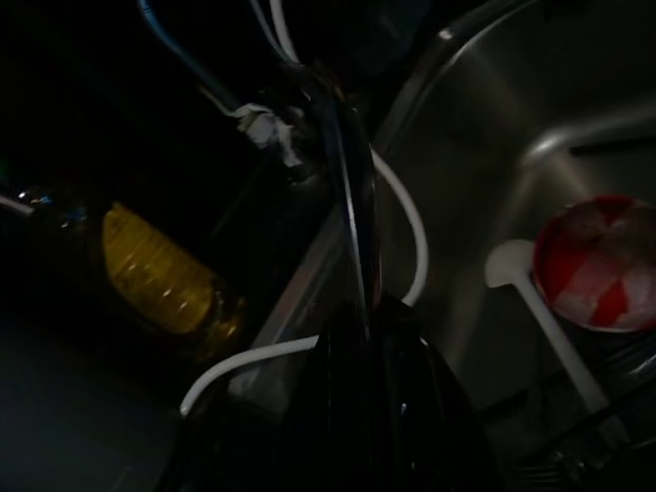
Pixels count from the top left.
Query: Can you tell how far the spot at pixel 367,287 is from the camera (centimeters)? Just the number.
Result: 9.6
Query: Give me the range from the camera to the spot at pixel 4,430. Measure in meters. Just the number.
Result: 0.329
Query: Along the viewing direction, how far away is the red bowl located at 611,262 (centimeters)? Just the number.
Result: 46.2
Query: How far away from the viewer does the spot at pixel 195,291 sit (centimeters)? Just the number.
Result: 47.4
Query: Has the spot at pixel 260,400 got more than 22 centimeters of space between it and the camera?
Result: Yes
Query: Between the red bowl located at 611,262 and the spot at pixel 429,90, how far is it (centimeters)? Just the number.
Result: 26.9
